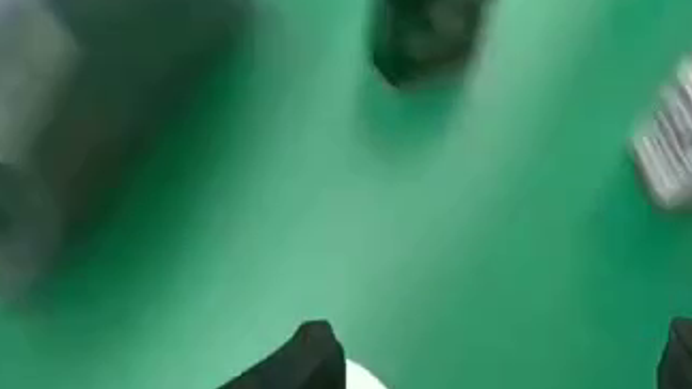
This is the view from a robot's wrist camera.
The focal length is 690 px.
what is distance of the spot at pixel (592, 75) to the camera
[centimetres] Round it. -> 38
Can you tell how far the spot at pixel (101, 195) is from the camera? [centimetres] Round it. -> 33
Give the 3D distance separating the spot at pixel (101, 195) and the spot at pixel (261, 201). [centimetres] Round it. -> 7
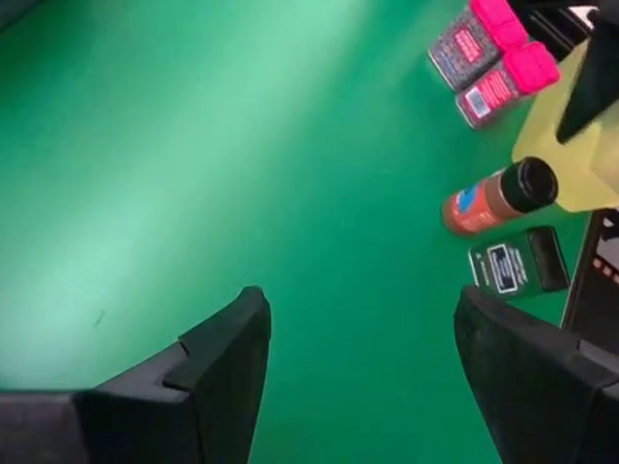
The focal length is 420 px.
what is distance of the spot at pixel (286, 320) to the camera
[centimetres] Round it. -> 35
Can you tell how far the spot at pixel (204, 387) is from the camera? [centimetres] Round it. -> 6
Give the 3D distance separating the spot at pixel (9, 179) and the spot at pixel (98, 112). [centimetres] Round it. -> 8
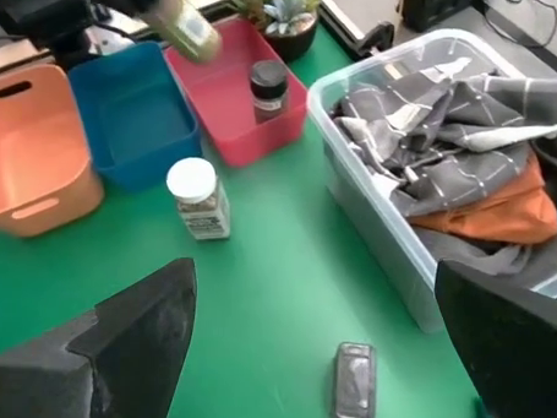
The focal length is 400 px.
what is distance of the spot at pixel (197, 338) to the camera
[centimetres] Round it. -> 41
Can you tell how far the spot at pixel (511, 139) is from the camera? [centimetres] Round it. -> 31
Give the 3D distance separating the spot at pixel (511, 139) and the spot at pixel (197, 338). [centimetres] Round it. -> 35
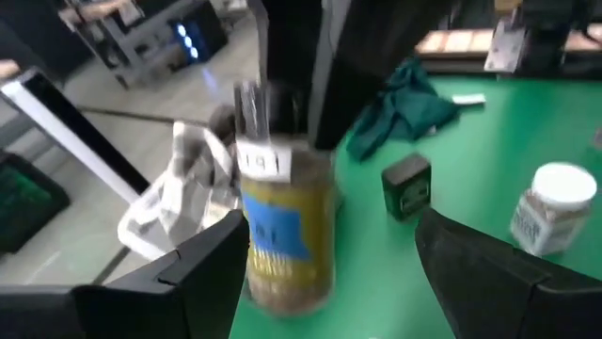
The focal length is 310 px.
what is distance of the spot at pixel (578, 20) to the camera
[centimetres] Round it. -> 46
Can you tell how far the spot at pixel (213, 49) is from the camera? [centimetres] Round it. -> 336
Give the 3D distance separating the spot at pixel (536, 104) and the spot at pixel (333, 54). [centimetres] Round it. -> 55
